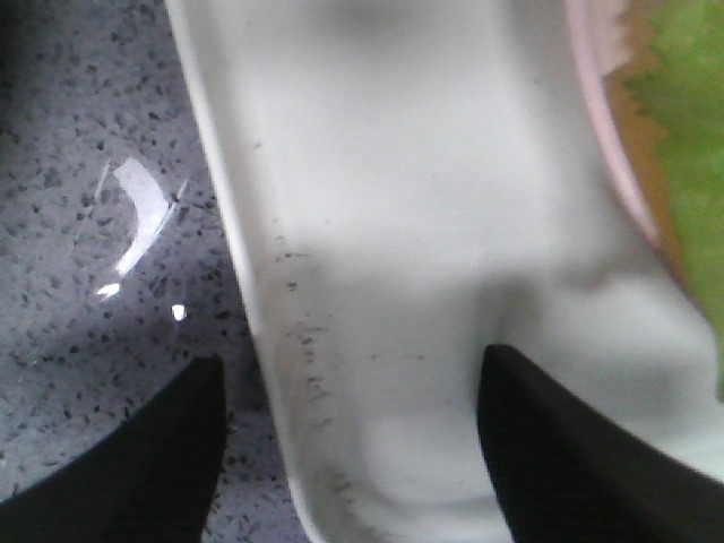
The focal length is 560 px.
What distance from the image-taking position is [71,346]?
0.13 meters

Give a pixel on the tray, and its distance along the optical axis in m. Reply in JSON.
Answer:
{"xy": [373, 204], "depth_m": 0.125}

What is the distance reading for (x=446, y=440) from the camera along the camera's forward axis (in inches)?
5.15

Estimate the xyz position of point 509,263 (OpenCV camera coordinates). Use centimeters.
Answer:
(3.6, 0.4, 12.5)

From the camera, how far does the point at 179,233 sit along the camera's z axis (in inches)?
5.09

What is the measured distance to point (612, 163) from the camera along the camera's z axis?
0.318ft

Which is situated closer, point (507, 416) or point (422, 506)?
point (507, 416)

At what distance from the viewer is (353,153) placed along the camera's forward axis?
0.12m

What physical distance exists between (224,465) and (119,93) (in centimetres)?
9.1

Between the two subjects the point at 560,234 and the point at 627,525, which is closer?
the point at 627,525

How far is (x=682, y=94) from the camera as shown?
9.1 centimetres

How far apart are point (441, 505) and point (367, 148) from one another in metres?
0.09

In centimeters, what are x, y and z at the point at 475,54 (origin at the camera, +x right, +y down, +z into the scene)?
(2.7, -4.1, 12.1)

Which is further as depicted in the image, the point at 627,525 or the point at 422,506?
the point at 422,506

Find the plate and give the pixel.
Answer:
(605, 148)

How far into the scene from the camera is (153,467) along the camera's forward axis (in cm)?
7.8

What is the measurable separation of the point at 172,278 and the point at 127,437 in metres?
0.05

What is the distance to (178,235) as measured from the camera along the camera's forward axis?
12.9 centimetres
